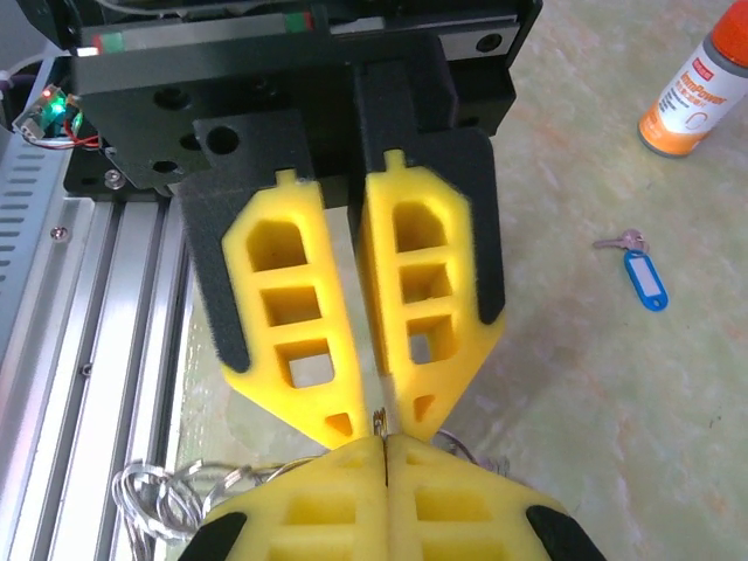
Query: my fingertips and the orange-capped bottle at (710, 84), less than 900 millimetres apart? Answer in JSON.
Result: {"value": true}
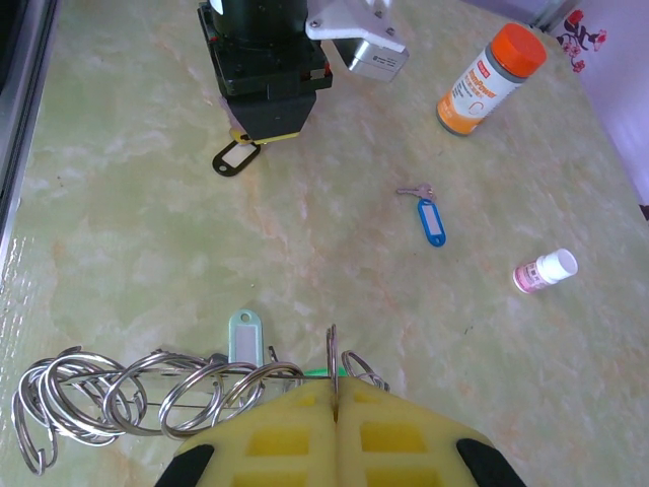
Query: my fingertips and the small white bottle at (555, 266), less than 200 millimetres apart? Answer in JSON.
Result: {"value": false}
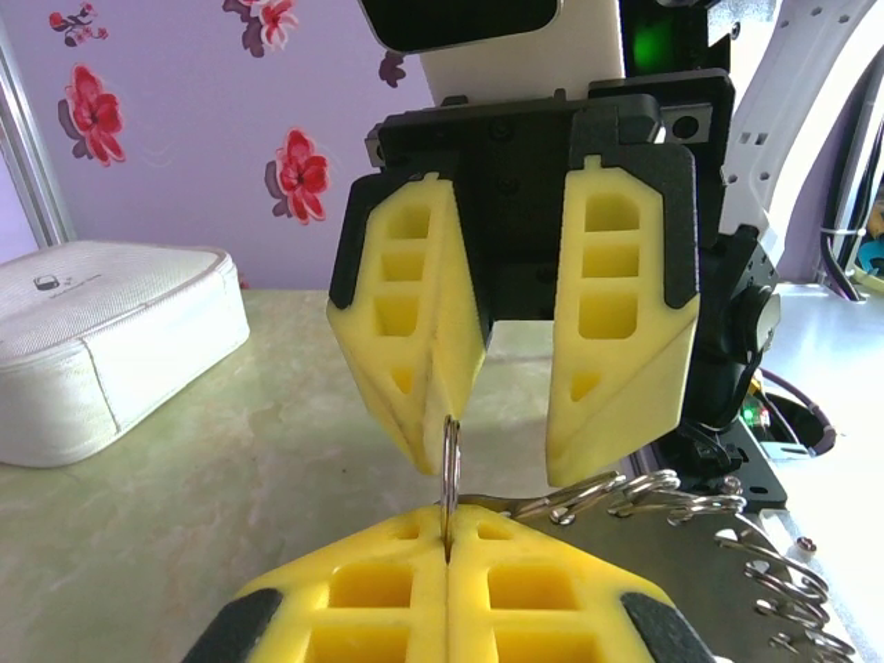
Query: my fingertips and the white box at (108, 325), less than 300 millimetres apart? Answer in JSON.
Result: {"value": false}
